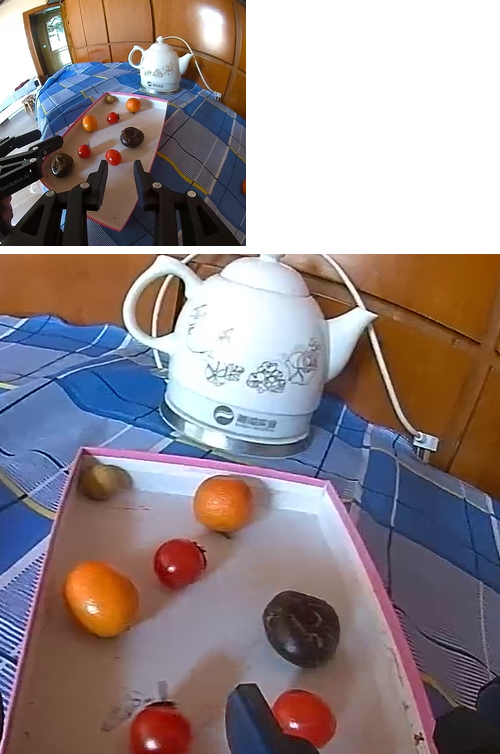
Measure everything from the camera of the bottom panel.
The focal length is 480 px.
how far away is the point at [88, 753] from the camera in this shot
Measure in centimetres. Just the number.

16.8

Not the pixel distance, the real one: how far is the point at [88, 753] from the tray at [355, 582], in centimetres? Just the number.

19.3

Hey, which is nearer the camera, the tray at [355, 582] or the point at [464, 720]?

point at [464, 720]

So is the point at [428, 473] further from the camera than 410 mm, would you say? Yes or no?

yes

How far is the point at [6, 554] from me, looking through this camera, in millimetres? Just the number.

251

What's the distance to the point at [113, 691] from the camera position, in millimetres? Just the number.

198

